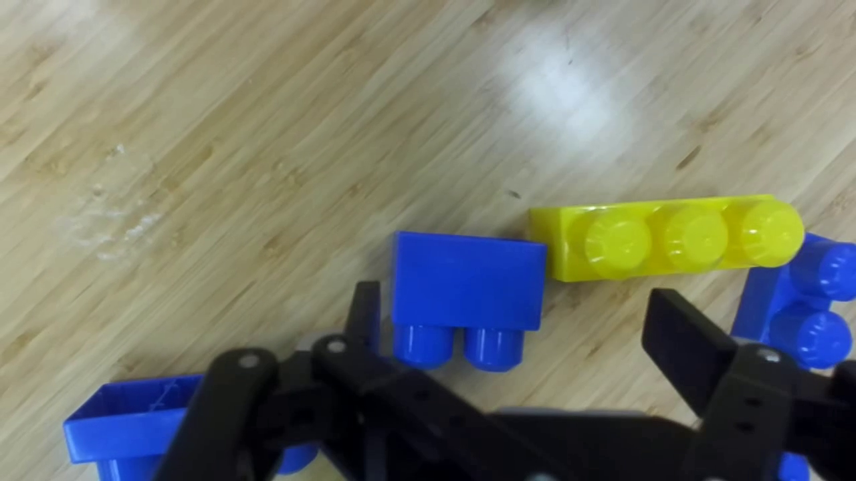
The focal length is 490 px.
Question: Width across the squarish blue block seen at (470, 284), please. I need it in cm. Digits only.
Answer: 6.4

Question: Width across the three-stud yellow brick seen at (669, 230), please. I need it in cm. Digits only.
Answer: 3.0

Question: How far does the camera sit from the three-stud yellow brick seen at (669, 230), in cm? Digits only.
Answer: 18.9

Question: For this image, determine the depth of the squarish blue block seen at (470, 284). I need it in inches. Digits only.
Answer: 8.0

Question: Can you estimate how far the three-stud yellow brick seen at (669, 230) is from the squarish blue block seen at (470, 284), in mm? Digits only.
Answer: 80

